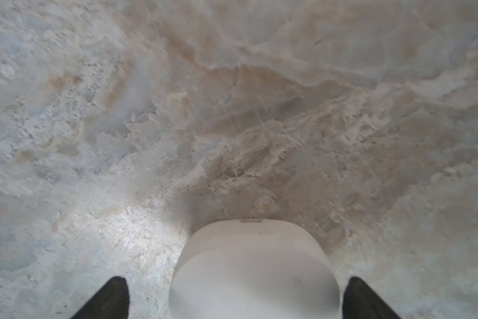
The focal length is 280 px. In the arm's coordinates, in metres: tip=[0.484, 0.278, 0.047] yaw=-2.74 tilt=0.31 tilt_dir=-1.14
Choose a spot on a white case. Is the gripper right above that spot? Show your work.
White case: pixel (253, 291)
Where the gripper would land: (233, 289)
Error right in the picture ≈ 0.007 m
Error up in the picture ≈ 0.001 m
Picture right, in the arm's axes = (cos(yaw), sin(yaw)) = (cos(-2.74), sin(-2.74)) = (-0.920, -0.391)
Picture up, in the arm's axes = (-sin(yaw), cos(yaw)) = (0.391, -0.920)
Move = error right × picture right + error up × picture up = 0.007 × (-0.920, -0.391) + 0.001 × (0.391, -0.920) = (-0.006, -0.004) m
Goal = tip + move = (0.484, 0.278) + (-0.006, -0.004) = (0.478, 0.274) m
Length of the move = √((-0.006)² + (-0.004)²) = 0.007 m
Lined up (within 0.02 m)? 0.007 < 0.02, so yes
